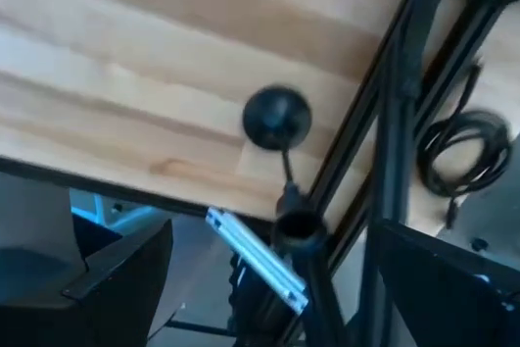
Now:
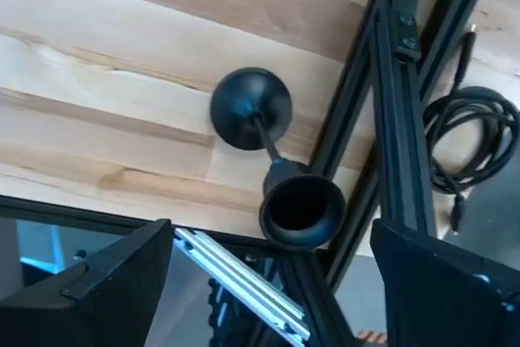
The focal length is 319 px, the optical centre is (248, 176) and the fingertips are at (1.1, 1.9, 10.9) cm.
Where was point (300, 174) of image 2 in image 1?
[300, 207]
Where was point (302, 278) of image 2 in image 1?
[308, 261]
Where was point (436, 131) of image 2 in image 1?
[437, 147]
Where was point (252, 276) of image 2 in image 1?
[266, 252]
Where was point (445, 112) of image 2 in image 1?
[446, 131]
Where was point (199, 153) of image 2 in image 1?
[231, 151]
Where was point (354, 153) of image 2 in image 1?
[363, 158]
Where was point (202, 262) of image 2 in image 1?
[226, 236]
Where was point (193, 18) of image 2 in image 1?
[233, 45]
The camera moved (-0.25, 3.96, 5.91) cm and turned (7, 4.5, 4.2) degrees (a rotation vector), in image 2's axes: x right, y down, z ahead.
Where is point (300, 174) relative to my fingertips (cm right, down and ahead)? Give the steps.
In image 1: (300, 207)
Lens distortion: small
Corrected for the turn = (300, 207) rotated by (-7, -4.5, -4.2) degrees = (279, 243)
Disparity in y = 243 - 174 = 69 px
Pixels from centre = 243 - 176 = 67 px
Depth = (focal length * move down - pixels from centre * move ahead) / disparity = (319 * 3.96 - 67 * 5.91) / 69 = (1263.24 - 395.97) / 69 = 867.27 / 69 = 12.6 cm
Right of the camera = (x - centre x) * depth / focal length = (300 - 248) * 12.6 / 319 = 2.1 cm
Down from the camera = (y - centre y) * depth / focal length = (174 - 176) * 12.6 / 319 = -0.1 cm
From the fingertips = (right, down, depth) - fingertips = (2.1, -0.1, 12.6) - (1.1, 1.9, 10.9) = (1.0, -2.0, 1.7) cm
If I closed now, would that point be between the fingertips? no
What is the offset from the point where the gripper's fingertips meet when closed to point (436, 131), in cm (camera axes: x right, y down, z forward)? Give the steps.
In image 1: (437, 147)
Lens distortion: small
Corrected for the turn = (437, 147) rotated by (-7, -4.5, -4.2) degrees = (403, 174)
Disparity in y = 174 - 131 = 43 px
Pixels from centre = 174 - 176 = -2 px
Depth = (focal length * move down - pixels from centre * move ahead) / disparity = (319 * 3.96 - (-2) * 5.91) / 43 = (1263.24 - (-11.82)) / 43 = 1275.06 / 43 = 29.7 cm
Right of the camera = (x - centre x) * depth / focal length = (436 - 248) * 29.7 / 319 = 17.5 cm
Down from the camera = (y - centre y) * depth / focal length = (131 - 176) * 29.7 / 319 = -4.2 cm
From the fingertips = (right, down, depth) - fingertips = (17.5, -4.2, 29.7) - (1.1, 1.9, 10.9) = (16.4, -6.1, 18.8) cm
If I closed now, would that point be between the fingertips? no
